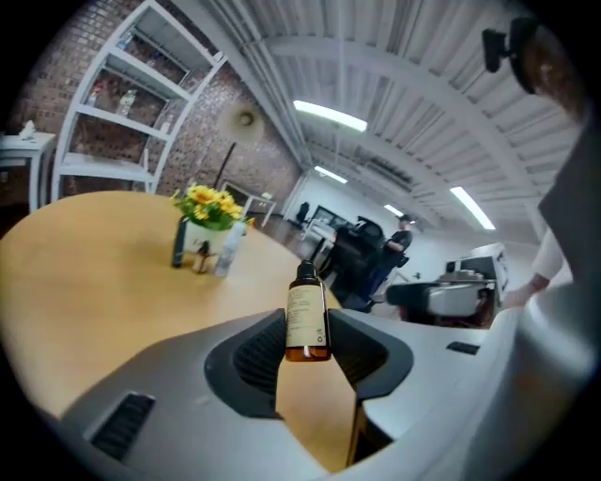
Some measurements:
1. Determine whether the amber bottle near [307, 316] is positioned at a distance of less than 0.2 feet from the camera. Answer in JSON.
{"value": false}
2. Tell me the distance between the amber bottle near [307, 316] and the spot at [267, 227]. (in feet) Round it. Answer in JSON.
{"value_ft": 13}
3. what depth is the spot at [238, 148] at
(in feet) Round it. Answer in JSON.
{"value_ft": 8}
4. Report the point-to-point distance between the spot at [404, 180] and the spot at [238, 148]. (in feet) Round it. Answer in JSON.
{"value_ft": 14}
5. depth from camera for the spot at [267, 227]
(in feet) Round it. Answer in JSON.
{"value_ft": 13}
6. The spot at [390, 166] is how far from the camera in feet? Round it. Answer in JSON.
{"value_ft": 10}
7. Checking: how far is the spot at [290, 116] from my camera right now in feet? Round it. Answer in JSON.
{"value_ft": 8}
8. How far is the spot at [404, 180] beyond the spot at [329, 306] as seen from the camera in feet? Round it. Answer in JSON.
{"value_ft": 9}
